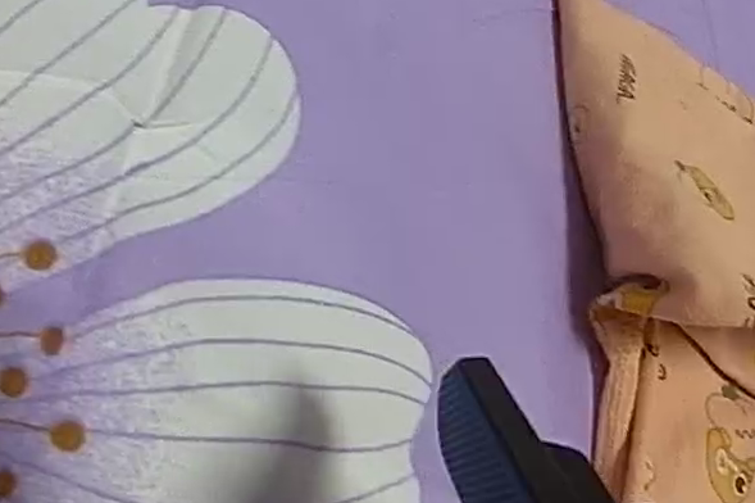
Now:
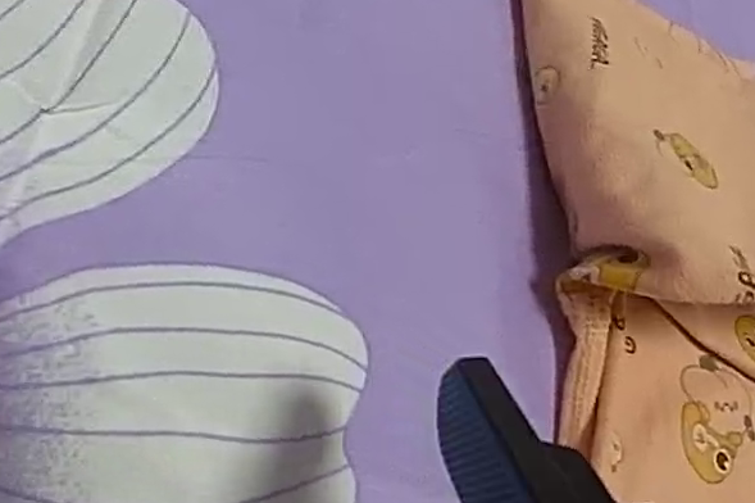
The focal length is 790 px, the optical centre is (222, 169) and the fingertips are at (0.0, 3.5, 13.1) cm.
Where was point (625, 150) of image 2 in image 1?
[647, 181]
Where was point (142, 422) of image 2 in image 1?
[230, 430]
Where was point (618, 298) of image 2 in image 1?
[649, 325]
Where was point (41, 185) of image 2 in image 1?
[135, 197]
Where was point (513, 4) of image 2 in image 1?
[555, 40]
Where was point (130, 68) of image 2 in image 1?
[218, 87]
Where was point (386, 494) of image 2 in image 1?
out of view
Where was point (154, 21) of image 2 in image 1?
[239, 42]
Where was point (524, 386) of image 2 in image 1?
[560, 407]
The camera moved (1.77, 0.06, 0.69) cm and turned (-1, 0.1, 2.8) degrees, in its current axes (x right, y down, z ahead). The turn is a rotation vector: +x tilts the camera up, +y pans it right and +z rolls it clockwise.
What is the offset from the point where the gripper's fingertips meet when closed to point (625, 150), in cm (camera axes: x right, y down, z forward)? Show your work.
Match in image 1: (647, 181)
Lens distortion: too large to triangulate
Depth by eye ≈ 20.3 cm
Right of the camera ≈ 11.4 cm
Down from the camera ≈ -0.5 cm
From the fingertips = (right, down, depth) - fingertips = (11.4, -0.5, 20.3) - (0.0, 3.5, 13.1) = (11.4, -4.0, 7.2) cm
Is that point where the fingertips would close? no
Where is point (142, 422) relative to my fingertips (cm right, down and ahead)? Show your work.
Match in image 1: (230, 430)
Lens distortion: small
Without the rotation = (230, 430) rotated by (1, -0.1, -2.8) degrees = (241, 414)
Shift in x = 241 - 142 = 99 px
Pixels from centre = 241 - 222 = 19 px
Depth = (focal length · move right - pixels from centre · move ahead) / shift = (790 · 1.77 - 19 · 0.69) / 99 = (1398.3 - 13.11) / 99 = 1385.19 / 99 = 14.0 cm
Right of the camera ≈ -1.5 cm
Down from the camera ≈ 4.7 cm
From the fingertips = (right, down, depth) - fingertips = (-1.5, 4.7, 14.0) - (0.0, 3.5, 13.1) = (-1.5, 1.2, 0.9) cm
Is that point where the fingertips would close? maybe
